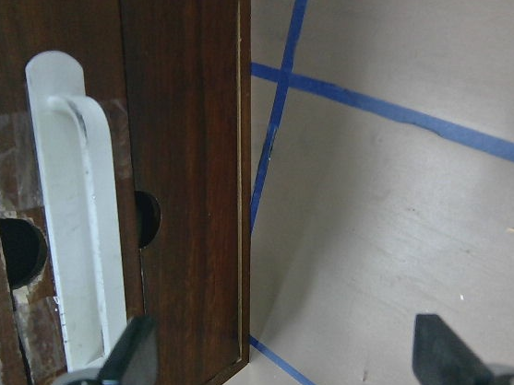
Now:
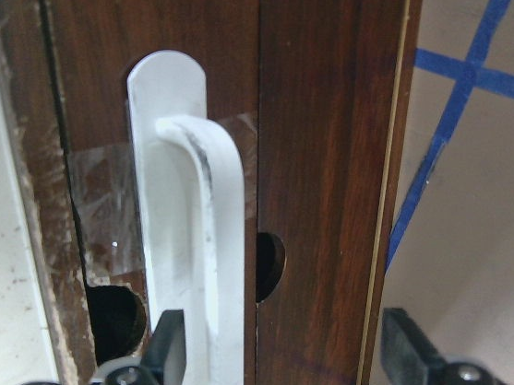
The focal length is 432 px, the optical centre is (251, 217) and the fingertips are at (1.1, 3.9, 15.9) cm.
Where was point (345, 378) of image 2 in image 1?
[227, 325]
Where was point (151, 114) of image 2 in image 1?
[44, 93]
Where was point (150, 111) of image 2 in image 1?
[43, 91]
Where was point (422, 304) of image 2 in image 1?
[278, 254]
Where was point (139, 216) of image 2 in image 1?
[38, 166]
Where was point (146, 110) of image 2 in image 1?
[39, 89]
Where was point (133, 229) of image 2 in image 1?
[33, 176]
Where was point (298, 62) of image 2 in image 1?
[155, 66]
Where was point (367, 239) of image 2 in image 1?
[231, 204]
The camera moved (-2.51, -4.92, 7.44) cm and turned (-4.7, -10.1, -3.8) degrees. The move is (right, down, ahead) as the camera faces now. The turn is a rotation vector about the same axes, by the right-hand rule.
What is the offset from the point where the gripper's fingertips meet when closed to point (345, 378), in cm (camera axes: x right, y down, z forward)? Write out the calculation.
Match in image 1: (227, 325)
Lens distortion: small
With the camera's turn undone = (227, 325) rotated by (4.7, 10.1, 3.8) degrees = (297, 289)
Parallax in y = 289 − 378 = -89 px
Pixels from centre = 289 − 217 = 72 px
Depth = (focal length × move down − pixels from centre × move ahead) ÷ parallax = (432 × (-4.92) − 72 × 7.44) ÷ (-89) = (-2125.44 − 535.68) ÷ (-89) = -2661.12 ÷ (-89) = 29.9 cm
Right of the camera = (x − centre x) × depth ÷ focal length = (345 − 251) × 29.9 ÷ 432 = 6.5 cm
Down from the camera = (y − centre y) × depth ÷ focal length = (378 − 217) × 29.9 ÷ 432 = 11.1 cm
From the fingertips = (right, down, depth) − fingertips = (6.5, 11.1, 29.9) − (1.1, 3.9, 15.9) = (5.4, 7.2, 14.0) cm
Between the fingers? no
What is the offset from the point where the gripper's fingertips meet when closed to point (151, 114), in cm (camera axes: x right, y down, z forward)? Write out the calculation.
Match in image 1: (44, 93)
Lens distortion: small
With the camera's turn undone = (44, 93) rotated by (4.7, 10.1, 3.8) degrees = (136, 52)
Parallax in y = 52 − 114 = -62 px
Pixels from centre = 52 − 217 = -165 px
Depth = (focal length × move down − pixels from centre × move ahead) ÷ parallax = (432 × (-4.92) − (-165) × 7.44) ÷ (-62) = (-2125.44 − (-1227.6)) ÷ (-62) = -897.84 ÷ (-62) = 14.5 cm
Right of the camera = (x − centre x) × depth ÷ focal length = (151 − 251) × 14.5 ÷ 432 = -3.4 cm
Down from the camera = (y − centre y) × depth ÷ focal length = (114 − 217) × 14.5 ÷ 432 = -3.5 cm
From the fingertips = (right, down, depth) − fingertips = (-3.4, -3.5, 14.5) − (1.1, 3.9, 15.9) = (-4.5, -7.4, -1.4) cm
Between the fingers? no
